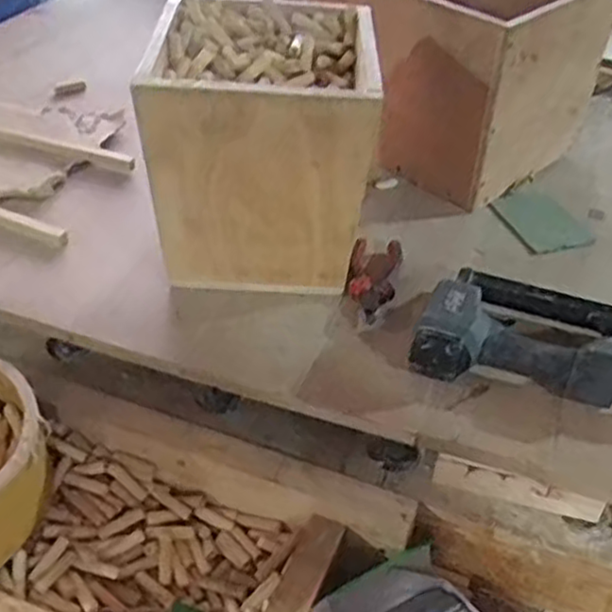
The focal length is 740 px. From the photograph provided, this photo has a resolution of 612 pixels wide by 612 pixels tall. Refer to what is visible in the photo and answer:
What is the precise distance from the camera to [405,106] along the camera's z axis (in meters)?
0.973

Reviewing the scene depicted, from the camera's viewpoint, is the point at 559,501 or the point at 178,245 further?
the point at 178,245

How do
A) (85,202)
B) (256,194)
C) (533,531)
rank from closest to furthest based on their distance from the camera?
(533,531) → (256,194) → (85,202)

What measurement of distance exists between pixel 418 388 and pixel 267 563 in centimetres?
23.0

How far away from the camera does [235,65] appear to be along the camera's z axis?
30.89 inches

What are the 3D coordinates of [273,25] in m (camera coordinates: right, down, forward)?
(-0.037, -0.321, 0.873)

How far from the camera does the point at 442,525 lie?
27.82 inches

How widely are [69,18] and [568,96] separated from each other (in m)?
1.132

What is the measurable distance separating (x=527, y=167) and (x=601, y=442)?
49.2 centimetres

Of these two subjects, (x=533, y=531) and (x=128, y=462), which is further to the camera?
(x=128, y=462)

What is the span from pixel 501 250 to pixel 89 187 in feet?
1.754

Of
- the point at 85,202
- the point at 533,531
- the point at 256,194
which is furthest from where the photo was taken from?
the point at 85,202

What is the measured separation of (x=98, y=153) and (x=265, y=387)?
488 mm

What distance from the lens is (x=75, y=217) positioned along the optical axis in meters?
0.941

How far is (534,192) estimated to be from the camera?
3.285ft

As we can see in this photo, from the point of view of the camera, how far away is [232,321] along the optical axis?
0.777 meters

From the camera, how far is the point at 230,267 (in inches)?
31.55

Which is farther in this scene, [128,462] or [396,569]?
[128,462]

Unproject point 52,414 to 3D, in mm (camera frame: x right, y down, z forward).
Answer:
(-272, 117, 800)

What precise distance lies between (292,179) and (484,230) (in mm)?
313

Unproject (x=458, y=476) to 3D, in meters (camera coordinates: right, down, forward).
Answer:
(0.149, 0.166, 0.714)

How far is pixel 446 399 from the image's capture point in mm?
699

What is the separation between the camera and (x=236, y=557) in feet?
2.411
